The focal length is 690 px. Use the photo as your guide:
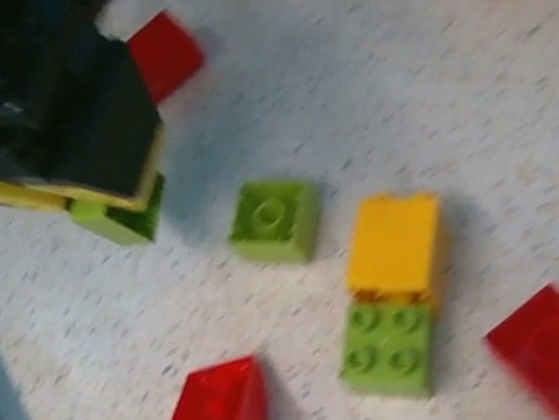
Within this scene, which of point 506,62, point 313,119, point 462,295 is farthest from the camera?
point 313,119

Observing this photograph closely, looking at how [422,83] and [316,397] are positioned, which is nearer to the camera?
[316,397]

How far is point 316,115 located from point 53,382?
0.594 feet

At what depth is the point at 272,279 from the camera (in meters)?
0.308

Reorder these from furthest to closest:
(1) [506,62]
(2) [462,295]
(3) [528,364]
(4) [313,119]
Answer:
1. (4) [313,119]
2. (1) [506,62]
3. (2) [462,295]
4. (3) [528,364]

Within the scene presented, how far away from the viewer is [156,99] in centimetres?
38.8

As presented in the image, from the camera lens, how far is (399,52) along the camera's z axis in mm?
345

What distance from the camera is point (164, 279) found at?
330 mm

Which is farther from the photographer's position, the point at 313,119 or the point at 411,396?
the point at 313,119

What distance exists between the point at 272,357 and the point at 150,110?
11.2cm

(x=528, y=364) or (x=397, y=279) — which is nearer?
(x=528, y=364)

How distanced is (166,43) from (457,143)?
0.554 feet

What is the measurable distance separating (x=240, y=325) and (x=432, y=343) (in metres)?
0.087

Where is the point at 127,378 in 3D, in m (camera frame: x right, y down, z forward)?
(-0.069, 0.077, 0.310)

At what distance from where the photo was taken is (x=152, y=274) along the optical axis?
33.4cm

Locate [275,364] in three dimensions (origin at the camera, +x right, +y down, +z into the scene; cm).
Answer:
(-0.2, 6.5, 28.6)

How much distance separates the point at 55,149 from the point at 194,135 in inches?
5.64

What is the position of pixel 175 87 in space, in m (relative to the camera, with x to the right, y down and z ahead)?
(-0.058, -0.068, 0.389)

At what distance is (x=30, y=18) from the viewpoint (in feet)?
0.691

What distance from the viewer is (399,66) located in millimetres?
340

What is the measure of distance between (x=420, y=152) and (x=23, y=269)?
0.215m

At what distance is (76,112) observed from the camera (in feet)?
0.773

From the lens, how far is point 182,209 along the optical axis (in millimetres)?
346
